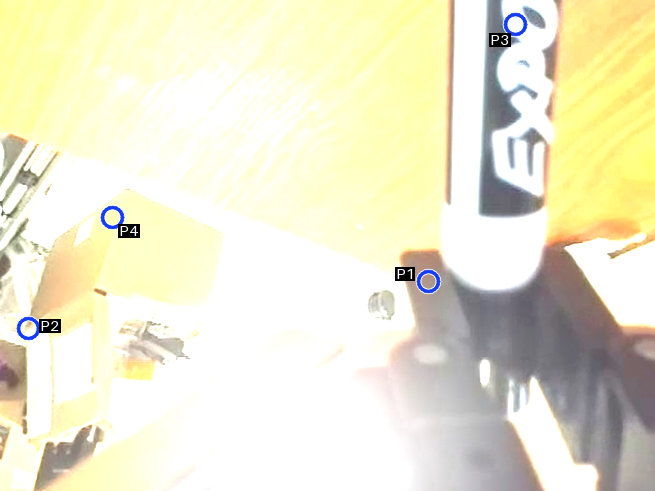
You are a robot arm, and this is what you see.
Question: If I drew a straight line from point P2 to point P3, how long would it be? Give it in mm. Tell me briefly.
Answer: Somewhere around 1843 mm.

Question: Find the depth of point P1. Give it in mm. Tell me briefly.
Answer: About 154 mm.

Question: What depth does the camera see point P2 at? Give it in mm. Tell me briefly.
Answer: Approximately 1861 mm.

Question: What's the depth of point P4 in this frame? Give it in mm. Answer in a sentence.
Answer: The depth is 1679 mm.

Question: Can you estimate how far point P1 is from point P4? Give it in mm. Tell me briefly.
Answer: About 1577 mm.

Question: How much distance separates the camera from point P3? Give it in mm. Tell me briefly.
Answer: Around 135 mm.

